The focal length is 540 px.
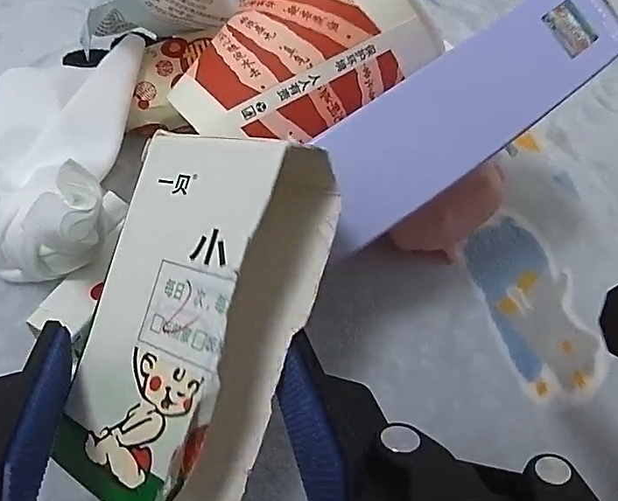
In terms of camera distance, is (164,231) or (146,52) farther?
(146,52)

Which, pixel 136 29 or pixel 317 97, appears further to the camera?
pixel 136 29

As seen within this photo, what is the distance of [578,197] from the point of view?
0.252m

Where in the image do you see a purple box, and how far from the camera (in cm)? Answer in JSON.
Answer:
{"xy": [462, 114], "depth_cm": 14.3}

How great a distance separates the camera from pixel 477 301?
0.654 ft

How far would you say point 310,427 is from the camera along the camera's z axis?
94 millimetres

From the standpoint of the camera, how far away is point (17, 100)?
0.175 metres

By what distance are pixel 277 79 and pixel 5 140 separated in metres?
0.102

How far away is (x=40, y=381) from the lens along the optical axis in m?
0.087

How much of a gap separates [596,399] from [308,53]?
168mm

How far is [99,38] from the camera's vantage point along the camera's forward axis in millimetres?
195

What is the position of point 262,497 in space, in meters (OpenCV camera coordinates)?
(-0.010, 0.070, 0.141)

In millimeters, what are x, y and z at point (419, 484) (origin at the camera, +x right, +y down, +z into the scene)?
(18, 35, 75)

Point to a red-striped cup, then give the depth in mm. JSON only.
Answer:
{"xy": [313, 52], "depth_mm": 157}

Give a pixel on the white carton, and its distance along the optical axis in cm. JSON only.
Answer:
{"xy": [204, 315], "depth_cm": 9.5}

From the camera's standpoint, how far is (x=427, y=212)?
184 millimetres

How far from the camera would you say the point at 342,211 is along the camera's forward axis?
0.141m

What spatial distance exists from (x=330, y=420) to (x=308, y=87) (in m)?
0.105

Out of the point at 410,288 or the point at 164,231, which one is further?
the point at 410,288

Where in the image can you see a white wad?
(51, 175)

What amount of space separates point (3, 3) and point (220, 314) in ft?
0.877
